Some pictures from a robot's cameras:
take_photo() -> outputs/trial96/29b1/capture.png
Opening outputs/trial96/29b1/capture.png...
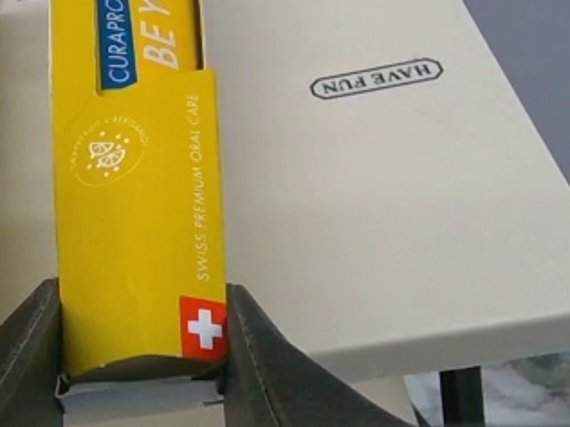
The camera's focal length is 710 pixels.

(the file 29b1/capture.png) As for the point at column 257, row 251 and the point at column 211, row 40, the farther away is the point at column 211, row 40.
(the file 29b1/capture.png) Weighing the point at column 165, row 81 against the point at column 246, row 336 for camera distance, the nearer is the point at column 246, row 336.
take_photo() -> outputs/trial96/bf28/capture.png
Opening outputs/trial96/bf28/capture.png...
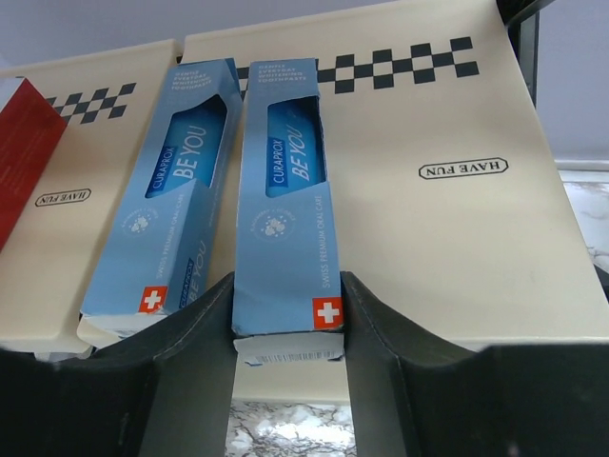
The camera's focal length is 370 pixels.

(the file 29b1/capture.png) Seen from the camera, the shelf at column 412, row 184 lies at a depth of 205 mm.
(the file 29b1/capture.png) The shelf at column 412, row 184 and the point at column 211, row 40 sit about 87 mm from each other.
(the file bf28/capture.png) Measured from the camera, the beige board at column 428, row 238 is 168 mm away.
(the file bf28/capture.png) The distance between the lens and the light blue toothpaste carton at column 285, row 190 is 155 mm.
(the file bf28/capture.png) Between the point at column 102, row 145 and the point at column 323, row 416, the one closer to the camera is the point at column 102, row 145.
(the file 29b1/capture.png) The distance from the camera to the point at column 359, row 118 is 220 mm.
